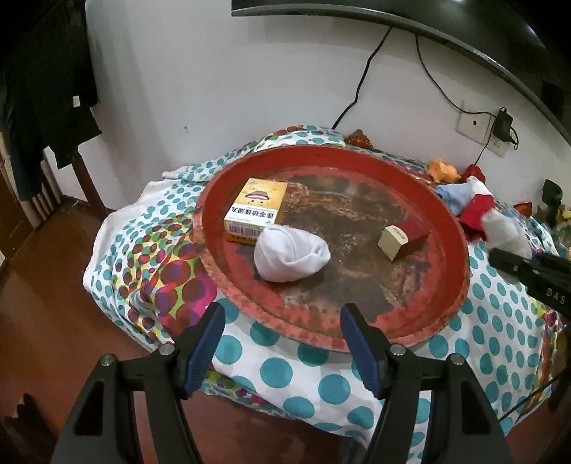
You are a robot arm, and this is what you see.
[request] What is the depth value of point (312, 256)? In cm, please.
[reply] 17.7 cm
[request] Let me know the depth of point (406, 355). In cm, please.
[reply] 6.7 cm
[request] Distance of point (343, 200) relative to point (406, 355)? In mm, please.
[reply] 256 mm
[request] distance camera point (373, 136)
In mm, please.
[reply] 438 mm
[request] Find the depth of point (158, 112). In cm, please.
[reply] 54.4 cm
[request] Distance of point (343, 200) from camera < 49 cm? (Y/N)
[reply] Y
